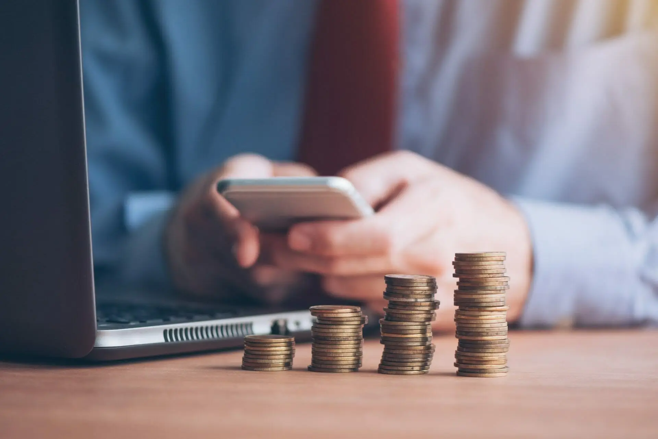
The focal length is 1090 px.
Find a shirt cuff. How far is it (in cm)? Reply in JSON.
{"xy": [580, 266], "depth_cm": 65.0}
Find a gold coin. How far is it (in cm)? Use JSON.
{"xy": [402, 324], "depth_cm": 44.3}
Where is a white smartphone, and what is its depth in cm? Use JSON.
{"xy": [293, 200], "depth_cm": 49.6}
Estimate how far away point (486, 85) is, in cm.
83.8
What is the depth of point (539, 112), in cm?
82.4
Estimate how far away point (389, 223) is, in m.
0.549
